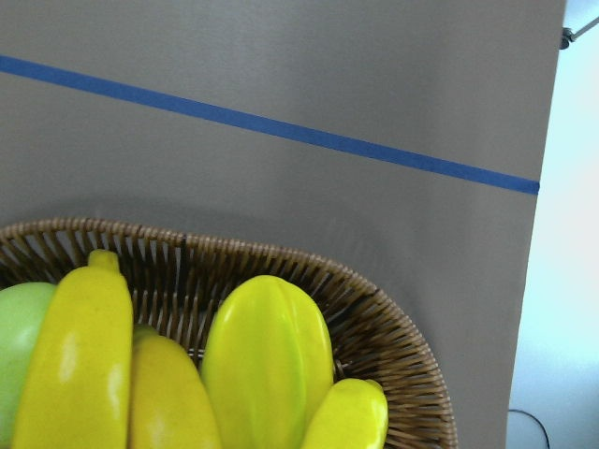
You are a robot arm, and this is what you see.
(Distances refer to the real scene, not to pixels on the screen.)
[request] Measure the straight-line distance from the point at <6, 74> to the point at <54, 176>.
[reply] 3 inches.
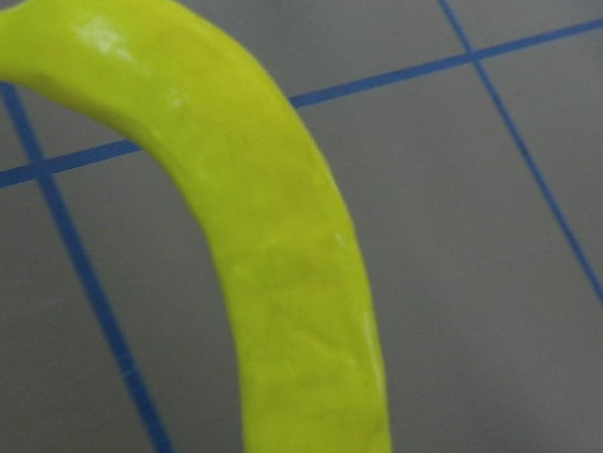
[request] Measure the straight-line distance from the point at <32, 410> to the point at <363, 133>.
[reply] 12 inches.
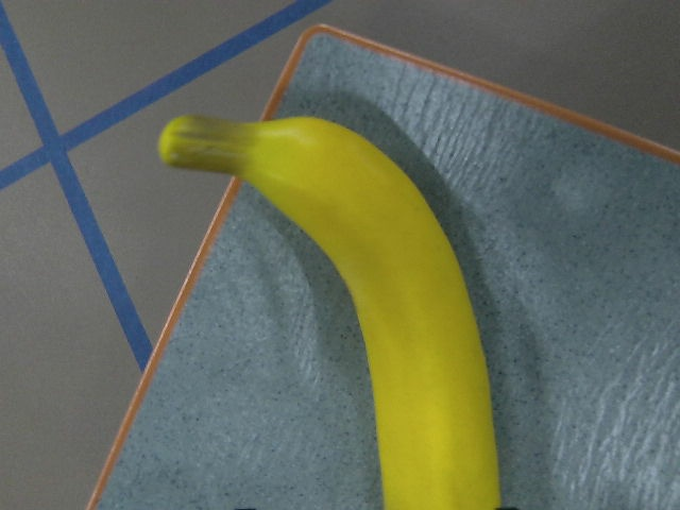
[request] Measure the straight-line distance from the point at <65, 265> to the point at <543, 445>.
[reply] 10 inches.
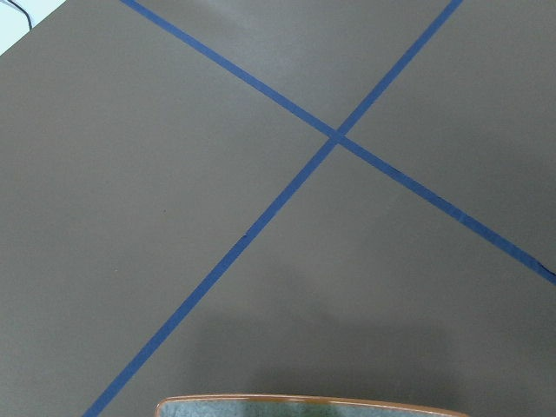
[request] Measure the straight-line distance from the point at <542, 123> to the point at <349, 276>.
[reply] 9 inches.
